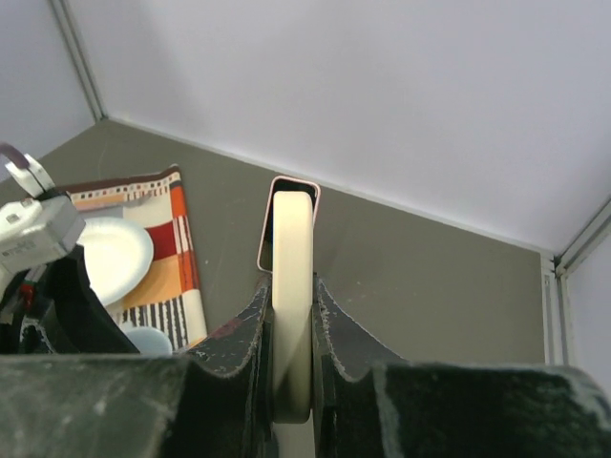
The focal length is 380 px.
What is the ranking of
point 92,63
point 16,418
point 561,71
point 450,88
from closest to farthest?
point 16,418 < point 561,71 < point 450,88 < point 92,63

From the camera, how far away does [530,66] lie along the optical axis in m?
0.581

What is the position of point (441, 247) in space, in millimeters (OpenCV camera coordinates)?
(272, 31, 747)

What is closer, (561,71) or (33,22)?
(561,71)

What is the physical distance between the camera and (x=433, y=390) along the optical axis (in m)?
0.033

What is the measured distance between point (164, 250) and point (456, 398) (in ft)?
2.320

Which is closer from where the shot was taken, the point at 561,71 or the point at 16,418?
the point at 16,418

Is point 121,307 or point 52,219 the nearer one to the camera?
point 52,219

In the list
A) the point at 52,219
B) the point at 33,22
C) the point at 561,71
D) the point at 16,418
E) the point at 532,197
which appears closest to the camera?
the point at 16,418

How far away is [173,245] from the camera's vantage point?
69.1cm

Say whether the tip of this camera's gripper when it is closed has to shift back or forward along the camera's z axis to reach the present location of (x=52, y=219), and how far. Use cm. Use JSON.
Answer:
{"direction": "forward", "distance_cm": 6.7}

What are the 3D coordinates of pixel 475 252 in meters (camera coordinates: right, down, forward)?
(0.340, 0.040, 0.742)

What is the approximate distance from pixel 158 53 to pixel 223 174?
30.5 centimetres

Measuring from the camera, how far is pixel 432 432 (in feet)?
0.100

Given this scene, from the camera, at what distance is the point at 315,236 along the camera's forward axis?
0.746 meters

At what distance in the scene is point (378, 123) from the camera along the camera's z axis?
0.741m

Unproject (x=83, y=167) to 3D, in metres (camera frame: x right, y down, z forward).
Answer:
(-0.509, -0.149, 0.851)

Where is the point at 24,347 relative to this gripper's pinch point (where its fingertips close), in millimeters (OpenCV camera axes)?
(-175, 53, 86)

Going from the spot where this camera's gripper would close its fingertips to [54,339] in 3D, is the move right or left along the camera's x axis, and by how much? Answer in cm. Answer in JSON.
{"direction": "left", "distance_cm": 16.4}

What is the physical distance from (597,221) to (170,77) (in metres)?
0.934

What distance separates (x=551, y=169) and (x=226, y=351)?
0.762m

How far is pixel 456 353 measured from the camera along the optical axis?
587 mm

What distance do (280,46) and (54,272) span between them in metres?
0.604

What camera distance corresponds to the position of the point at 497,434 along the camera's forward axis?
3.0 cm

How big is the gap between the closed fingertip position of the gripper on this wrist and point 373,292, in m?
0.532

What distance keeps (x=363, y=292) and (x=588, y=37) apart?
50.8cm

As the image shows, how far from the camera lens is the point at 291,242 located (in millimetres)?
111
